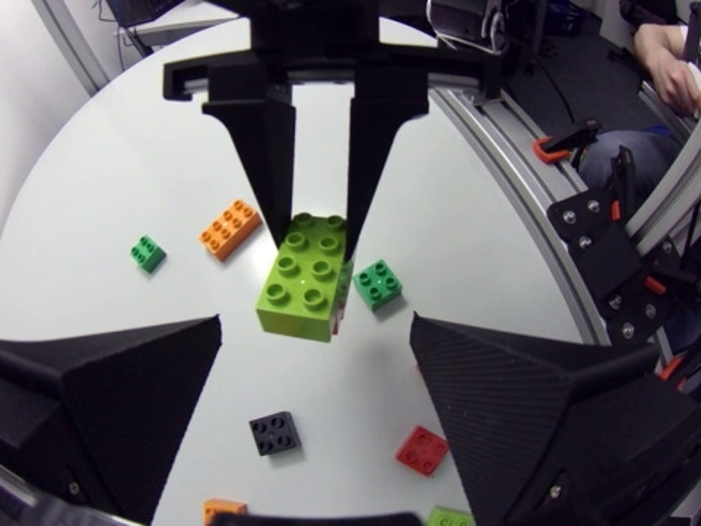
A grasp on the lime brick @ x=305, y=278 requires a jaw opening of about 0.032m.
In the depth comparison of the black brick @ x=273, y=430 and the orange brick @ x=231, y=228, the closer one is the black brick.
